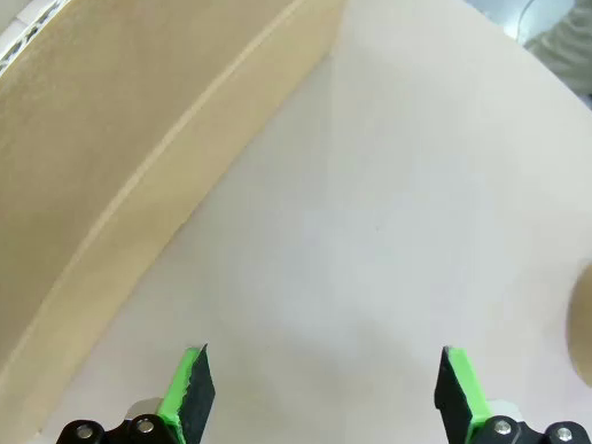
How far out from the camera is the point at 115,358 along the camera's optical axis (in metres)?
0.234

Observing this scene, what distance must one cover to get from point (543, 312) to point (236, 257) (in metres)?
0.225

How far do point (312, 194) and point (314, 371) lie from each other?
0.112 metres

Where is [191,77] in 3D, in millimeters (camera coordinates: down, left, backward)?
(-53, 38, -143)

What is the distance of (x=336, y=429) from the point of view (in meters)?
0.238

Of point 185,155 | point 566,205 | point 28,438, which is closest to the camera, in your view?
point 185,155

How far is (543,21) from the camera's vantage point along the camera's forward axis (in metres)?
1.454

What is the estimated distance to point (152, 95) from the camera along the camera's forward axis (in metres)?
0.128

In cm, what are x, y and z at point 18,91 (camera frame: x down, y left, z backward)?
(-3.0, 6.2, -7.5)

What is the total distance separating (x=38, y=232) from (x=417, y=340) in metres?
0.225

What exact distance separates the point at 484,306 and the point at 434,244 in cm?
5.7

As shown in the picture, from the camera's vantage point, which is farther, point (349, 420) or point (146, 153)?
point (349, 420)

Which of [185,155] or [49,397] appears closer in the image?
[185,155]

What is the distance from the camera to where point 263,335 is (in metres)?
0.246

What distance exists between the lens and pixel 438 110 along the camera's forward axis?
11.40 inches

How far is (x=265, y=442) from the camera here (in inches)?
9.16

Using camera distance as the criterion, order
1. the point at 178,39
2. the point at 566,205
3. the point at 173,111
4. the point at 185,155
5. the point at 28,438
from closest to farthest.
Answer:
the point at 178,39 < the point at 173,111 < the point at 185,155 < the point at 28,438 < the point at 566,205

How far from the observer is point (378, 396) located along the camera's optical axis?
0.245 metres

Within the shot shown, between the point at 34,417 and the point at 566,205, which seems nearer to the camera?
the point at 34,417

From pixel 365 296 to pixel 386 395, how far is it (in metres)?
0.066

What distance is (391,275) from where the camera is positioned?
0.262 m

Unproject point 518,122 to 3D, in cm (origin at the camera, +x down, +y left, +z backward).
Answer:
(-8.2, -17.8, -29.6)

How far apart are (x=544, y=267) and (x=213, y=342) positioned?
242 mm
